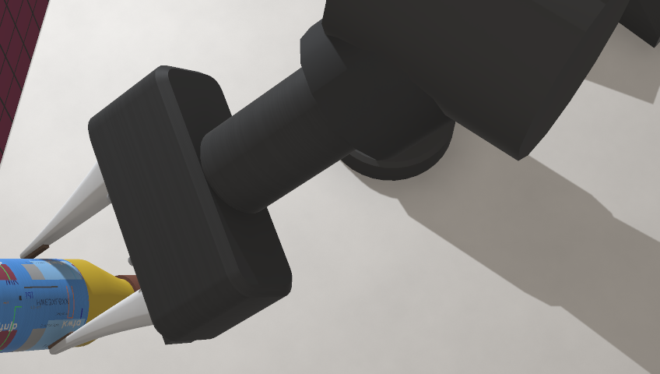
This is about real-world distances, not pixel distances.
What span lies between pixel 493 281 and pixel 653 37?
284mm

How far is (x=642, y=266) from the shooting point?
1055 millimetres

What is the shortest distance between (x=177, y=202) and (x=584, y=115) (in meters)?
0.633

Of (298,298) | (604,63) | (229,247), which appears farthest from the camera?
(604,63)

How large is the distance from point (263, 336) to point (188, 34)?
30.3 cm

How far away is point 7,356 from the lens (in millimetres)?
1019

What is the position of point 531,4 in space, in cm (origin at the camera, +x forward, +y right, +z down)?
(45.6, 7.5, -6.8)

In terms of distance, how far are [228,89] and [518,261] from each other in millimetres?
307

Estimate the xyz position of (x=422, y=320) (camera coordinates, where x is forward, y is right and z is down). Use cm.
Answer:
(103.5, 7.8, 11.3)

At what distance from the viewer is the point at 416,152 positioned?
41.69 inches

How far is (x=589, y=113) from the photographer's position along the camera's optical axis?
3.657 feet

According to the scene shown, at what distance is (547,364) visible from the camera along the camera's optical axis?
102.0 cm

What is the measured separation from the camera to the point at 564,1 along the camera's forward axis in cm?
45.6

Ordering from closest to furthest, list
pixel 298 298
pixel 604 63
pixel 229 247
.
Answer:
pixel 229 247 → pixel 298 298 → pixel 604 63

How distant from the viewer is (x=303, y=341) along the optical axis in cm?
102.6

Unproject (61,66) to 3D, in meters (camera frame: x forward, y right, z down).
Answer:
(1.130, -0.249, -0.111)

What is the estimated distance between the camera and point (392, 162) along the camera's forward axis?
1.055 meters

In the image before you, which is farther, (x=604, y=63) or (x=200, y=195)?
(x=604, y=63)

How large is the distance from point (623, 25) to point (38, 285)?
71.1cm

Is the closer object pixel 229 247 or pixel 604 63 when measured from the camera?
pixel 229 247

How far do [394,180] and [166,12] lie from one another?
0.905 feet

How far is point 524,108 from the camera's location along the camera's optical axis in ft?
1.520
